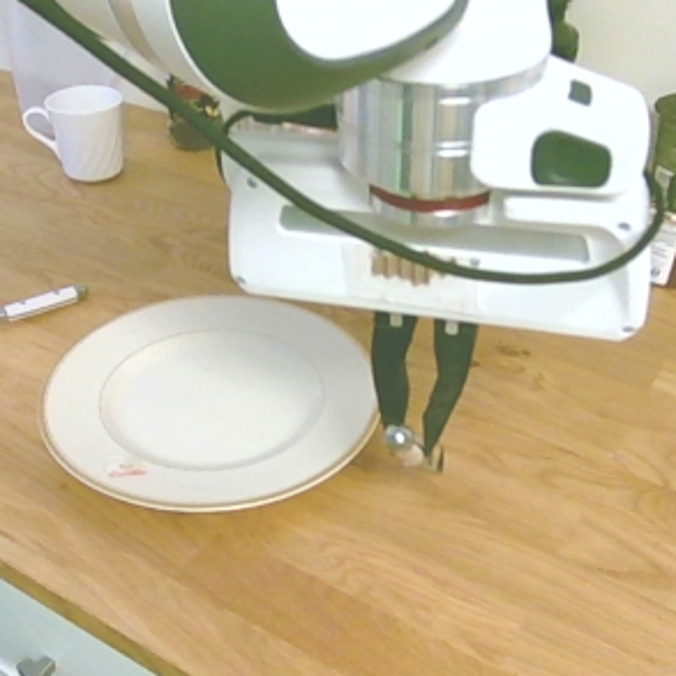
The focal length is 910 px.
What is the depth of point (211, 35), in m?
0.267
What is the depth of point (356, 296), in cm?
43.8
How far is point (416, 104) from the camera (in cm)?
34.5
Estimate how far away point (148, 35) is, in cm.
29.3
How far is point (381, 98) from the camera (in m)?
0.350
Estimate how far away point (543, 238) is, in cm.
39.2
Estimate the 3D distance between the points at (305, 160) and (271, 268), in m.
0.060
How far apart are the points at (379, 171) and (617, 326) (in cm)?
12.9
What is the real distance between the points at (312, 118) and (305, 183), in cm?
2.8
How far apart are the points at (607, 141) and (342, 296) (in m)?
0.143
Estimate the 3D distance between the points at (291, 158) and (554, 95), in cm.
11.6
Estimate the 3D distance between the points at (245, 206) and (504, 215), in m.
0.120
